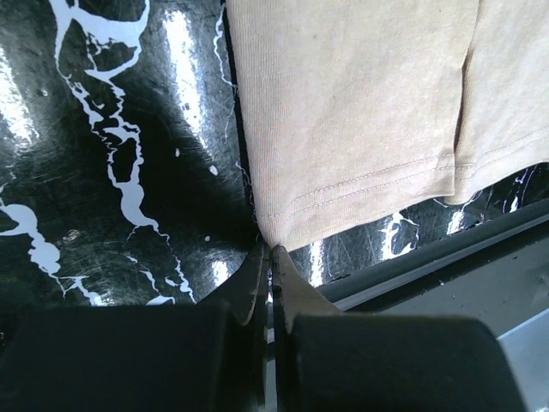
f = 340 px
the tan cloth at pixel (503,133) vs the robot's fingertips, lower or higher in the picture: higher
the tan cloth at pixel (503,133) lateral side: right
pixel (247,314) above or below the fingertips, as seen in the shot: below
